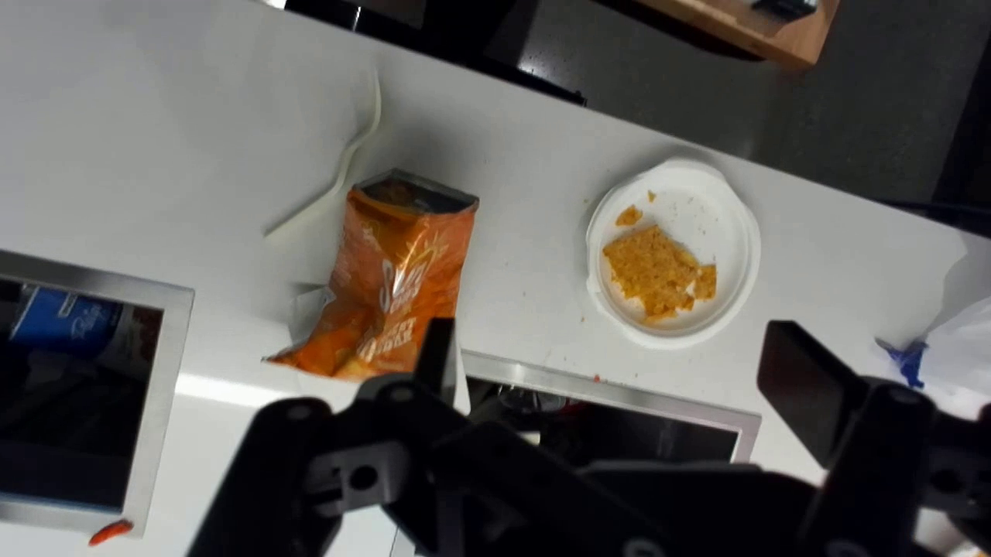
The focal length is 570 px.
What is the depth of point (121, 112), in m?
0.379
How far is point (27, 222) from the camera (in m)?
0.378
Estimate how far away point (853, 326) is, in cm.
50.2
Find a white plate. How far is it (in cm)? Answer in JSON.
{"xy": [700, 213], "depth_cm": 46.2}
